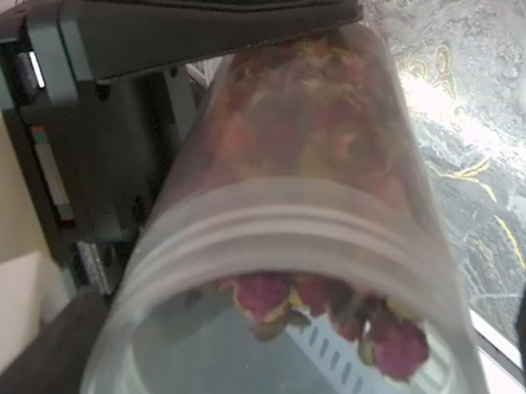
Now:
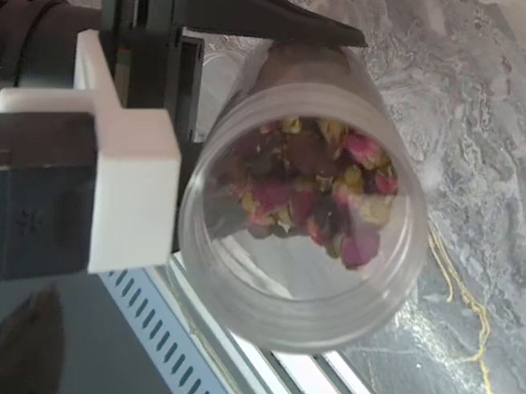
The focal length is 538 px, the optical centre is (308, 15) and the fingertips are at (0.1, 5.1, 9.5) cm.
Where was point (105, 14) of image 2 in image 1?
out of view
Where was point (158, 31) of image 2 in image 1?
[63, 96]
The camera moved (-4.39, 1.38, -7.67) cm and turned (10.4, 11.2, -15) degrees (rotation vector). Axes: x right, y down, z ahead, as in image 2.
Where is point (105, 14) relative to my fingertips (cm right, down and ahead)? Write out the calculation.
Match in image 1: out of view, so can't triangulate
Depth ≈ 19.9 cm
Right of the camera = (x − centre x) × depth ÷ focal length = (105 − 308) × 19.9 ÷ 538 = -7.5 cm
Down from the camera = (y − centre y) × depth ÷ focal length = (14 − 15) × 19.9 ÷ 538 = 0.0 cm
From the fingertips = (right, down, depth) − fingertips = (-7.5, 0.0, 19.9) − (0.1, 5.1, 9.5) = (-7.6, -5.1, 10.4) cm
Would the fingertips close on that exact spot? no
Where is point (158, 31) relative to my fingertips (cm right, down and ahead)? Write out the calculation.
Match in image 1: (63, 96)
Lens distortion: small
Without the rotation = (63, 96) rotated by (-10.4, -11.2, 15) degrees = (-119, 122)
Disparity in x = -119 − 158 = -277 px
Pixels from centre = -119 − 308 = -427 px
Depth = (focal length × move right − pixels from centre × move ahead) ÷ disparity = (538 × (-4.39) − (-427) × (-7.67)) ÷ (-277) = (-2361.82 − 3275.09) ÷ (-277) = -5636.91 ÷ (-277) = 20.3 cm
Right of the camera = (x − centre x) × depth ÷ focal length = (158 − 308) × 20.3 ÷ 538 = -5.7 cm
Down from the camera = (y − centre y) × depth ÷ focal length = (31 − 15) × 20.3 ÷ 538 = 0.6 cm
From the fingertips = (right, down, depth) − fingertips = (-5.7, 0.6, 20.3) − (0.1, 5.1, 9.5) = (-5.8, -4.5, 10.8) cm
Would the fingertips close on that exact spot? no
